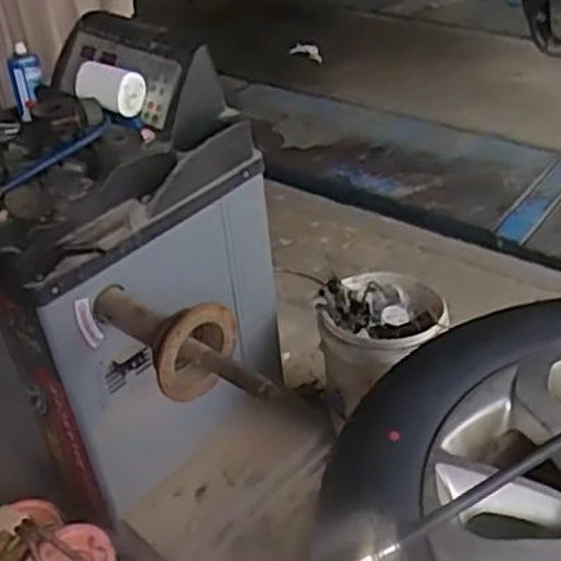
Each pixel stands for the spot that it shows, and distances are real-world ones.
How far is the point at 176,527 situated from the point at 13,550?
1.348ft

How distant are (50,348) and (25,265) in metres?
0.185

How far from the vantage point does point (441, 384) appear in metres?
0.870

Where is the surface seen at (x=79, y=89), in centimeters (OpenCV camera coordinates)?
(-37.6, -35.5, 155.5)

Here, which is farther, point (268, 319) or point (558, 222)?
point (558, 222)

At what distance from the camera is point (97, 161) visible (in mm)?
1456

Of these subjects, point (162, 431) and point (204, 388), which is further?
point (162, 431)

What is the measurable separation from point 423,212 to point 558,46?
1.826 m

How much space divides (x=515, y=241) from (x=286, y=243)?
75.8 centimetres

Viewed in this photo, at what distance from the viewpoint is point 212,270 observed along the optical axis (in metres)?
1.658

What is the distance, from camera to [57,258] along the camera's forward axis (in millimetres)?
1347

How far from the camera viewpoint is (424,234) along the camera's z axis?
2.705m

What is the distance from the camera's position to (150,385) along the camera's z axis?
164.6 cm

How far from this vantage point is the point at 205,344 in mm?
1368

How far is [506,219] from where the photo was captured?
9.159 feet

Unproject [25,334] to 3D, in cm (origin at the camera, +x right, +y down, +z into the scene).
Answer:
(-46.7, 10.1, 148.7)

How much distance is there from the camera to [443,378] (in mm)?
876

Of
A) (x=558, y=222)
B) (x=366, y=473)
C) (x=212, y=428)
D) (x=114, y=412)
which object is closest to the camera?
(x=366, y=473)

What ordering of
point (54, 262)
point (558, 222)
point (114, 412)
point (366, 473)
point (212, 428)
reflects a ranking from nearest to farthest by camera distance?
point (366, 473) < point (54, 262) < point (114, 412) < point (212, 428) < point (558, 222)

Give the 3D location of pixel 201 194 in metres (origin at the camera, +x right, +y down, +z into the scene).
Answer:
(-0.148, -0.159, 1.541)

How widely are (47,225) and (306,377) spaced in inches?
40.73

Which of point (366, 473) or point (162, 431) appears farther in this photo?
point (162, 431)

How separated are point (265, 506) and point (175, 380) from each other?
69.8 cm
